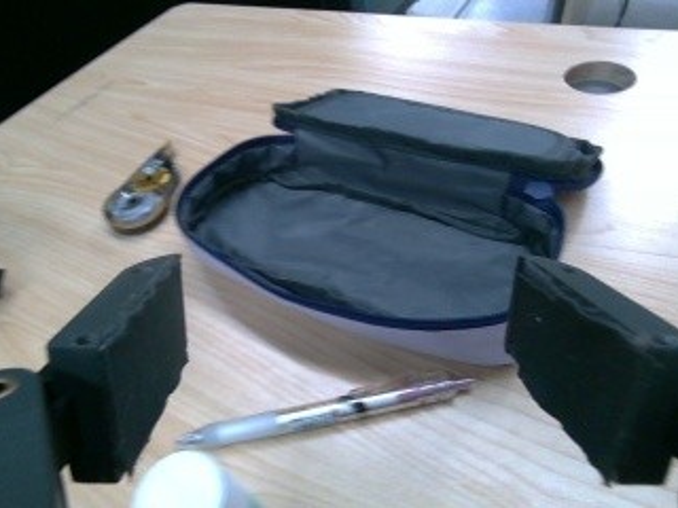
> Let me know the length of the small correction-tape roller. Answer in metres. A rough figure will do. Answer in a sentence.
End to end, the small correction-tape roller spans about 0.07m.
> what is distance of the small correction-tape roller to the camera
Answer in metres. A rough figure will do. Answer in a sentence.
The range from the camera to the small correction-tape roller is 0.36m.
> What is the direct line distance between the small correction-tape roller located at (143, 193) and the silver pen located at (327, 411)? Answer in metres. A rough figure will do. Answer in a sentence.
Going straight from the small correction-tape roller to the silver pen covers 0.23m.
